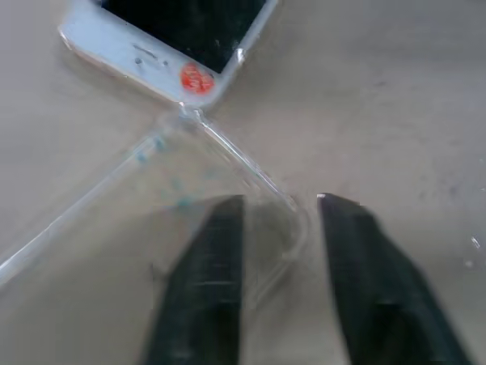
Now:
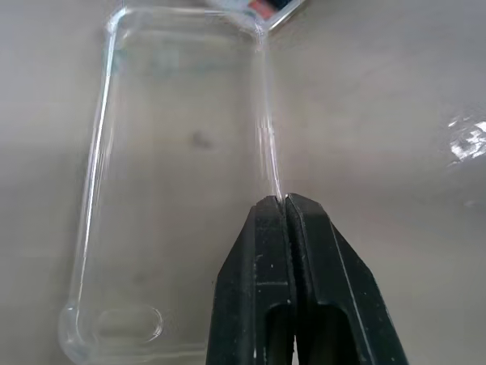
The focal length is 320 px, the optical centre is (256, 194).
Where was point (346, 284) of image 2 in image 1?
on the gripper
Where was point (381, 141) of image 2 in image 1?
hidden
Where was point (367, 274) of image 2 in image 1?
on the gripper
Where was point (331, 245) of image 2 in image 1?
on the gripper
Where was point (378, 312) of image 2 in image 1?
on the gripper
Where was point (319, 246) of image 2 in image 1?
on the gripper
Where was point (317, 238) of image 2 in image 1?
on the gripper
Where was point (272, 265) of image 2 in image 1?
on the gripper
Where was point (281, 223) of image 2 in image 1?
on the gripper
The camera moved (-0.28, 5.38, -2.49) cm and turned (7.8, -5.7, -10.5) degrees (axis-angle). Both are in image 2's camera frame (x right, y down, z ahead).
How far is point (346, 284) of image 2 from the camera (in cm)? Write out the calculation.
Same point in image 1: it moves with the camera, so can't triangulate
Depth by eye ≈ 5.9 cm
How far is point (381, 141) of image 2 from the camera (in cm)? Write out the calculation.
Same point in image 1: hidden, so can't triangulate
Depth by eye ≈ 12.7 cm
